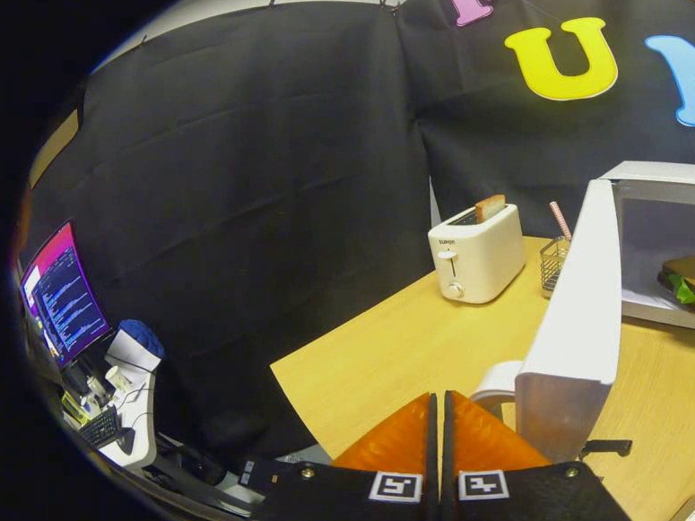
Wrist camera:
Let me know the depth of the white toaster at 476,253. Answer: 47.7 centimetres
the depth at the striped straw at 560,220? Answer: 45.9 centimetres
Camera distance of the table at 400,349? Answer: 49.4 centimetres
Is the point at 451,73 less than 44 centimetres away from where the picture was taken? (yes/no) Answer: no
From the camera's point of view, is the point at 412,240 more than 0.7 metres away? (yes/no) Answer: yes
